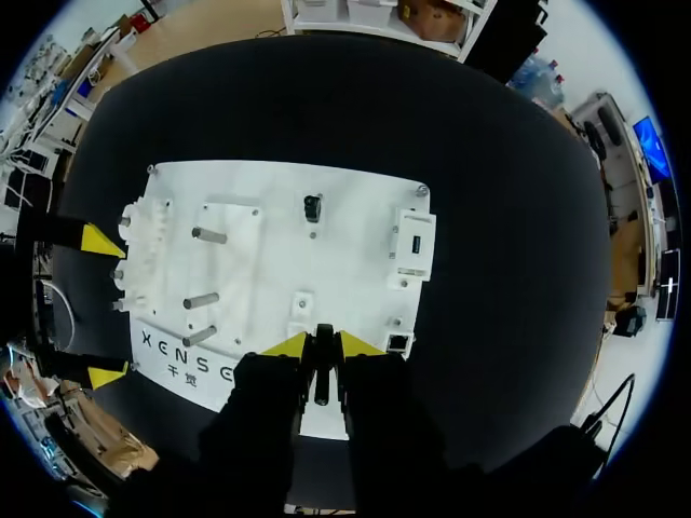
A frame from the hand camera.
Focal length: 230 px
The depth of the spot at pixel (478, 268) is 7.0 inches.
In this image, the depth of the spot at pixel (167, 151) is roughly 7.6 inches.
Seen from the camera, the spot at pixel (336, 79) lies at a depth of 7.6 inches.
